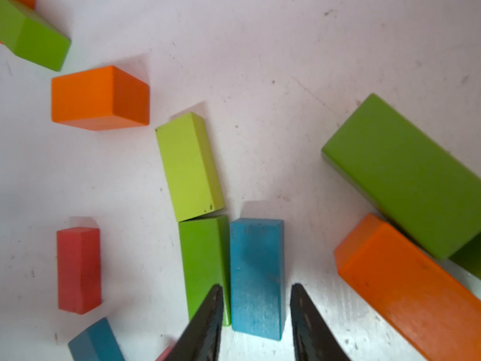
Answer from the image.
Prompt: Is the gripper going to be short of the blue block near (257, 235) even after moving 7 cm in the direction it points?
Options: Yes | No
Response: No

Prompt: How far to the left or right of where the gripper is pointing is the green brick near (420, 186)?
Options: 6.2 cm right | 6.2 cm left
Response: 6.2 cm right

Prompt: In the gripper's frame of reference, is the blue block near (257, 235) up or down from the jaws' axis, and how much?
Response: 1.0 cm up

Prompt: please estimate depth for the orange brick near (450, 326)
Options: 3.5 cm | 7.6 cm | 1.7 cm | 16.2 cm
Response: 7.6 cm

